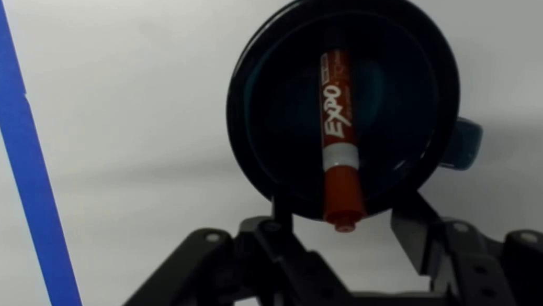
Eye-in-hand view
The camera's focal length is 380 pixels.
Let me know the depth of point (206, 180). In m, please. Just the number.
0.271
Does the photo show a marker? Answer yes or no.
Yes.
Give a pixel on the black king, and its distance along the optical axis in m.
Not in frame.
